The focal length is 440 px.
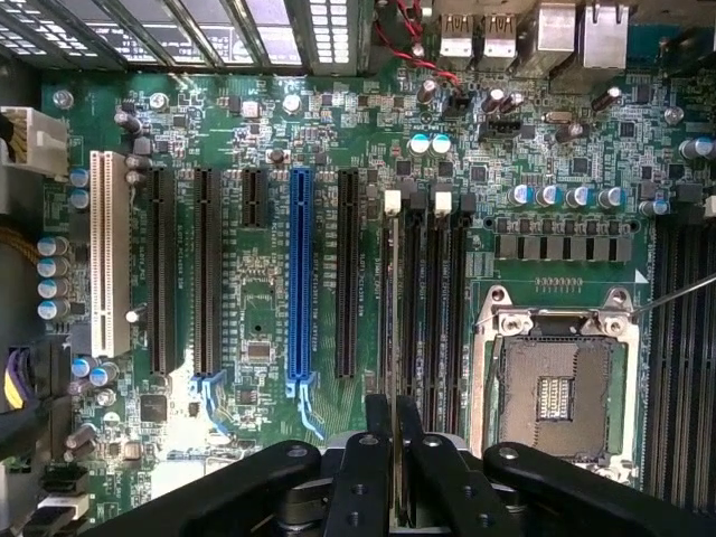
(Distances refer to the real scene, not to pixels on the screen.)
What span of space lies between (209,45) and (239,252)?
0.085 m

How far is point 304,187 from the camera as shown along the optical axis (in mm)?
187

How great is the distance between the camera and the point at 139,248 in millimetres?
196

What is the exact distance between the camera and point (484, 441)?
7.89 inches

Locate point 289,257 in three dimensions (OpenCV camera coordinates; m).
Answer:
(-0.030, -0.007, 0.192)

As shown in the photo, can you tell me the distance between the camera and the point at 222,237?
0.196 meters

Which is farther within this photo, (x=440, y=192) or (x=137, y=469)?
(x=137, y=469)

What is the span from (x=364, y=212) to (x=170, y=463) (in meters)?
0.145

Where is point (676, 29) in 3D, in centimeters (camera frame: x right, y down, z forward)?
(13.3, -10.2, 18.2)

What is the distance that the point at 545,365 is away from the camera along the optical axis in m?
0.199

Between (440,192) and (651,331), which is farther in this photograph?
(651,331)

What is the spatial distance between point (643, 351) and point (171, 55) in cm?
24.8

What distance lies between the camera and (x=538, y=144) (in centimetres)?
19.6

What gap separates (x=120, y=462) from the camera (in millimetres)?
200

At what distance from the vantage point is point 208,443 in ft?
0.657

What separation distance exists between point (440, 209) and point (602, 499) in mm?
119

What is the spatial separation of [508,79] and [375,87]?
0.059 meters

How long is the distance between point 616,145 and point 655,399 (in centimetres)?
11.8

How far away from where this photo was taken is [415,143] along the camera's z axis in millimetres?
188

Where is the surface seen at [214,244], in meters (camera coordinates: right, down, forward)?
(-0.063, -0.013, 0.192)
